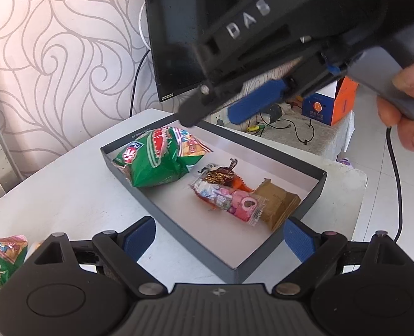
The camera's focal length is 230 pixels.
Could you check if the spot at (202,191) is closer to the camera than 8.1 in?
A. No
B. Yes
A.
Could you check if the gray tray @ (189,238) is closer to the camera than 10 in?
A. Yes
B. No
A.
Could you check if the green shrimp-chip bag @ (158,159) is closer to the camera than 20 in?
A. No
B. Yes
B.
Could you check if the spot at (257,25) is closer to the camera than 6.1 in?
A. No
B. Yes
B.
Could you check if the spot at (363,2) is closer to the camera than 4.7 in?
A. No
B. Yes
B.
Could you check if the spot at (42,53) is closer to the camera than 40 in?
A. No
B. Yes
B.
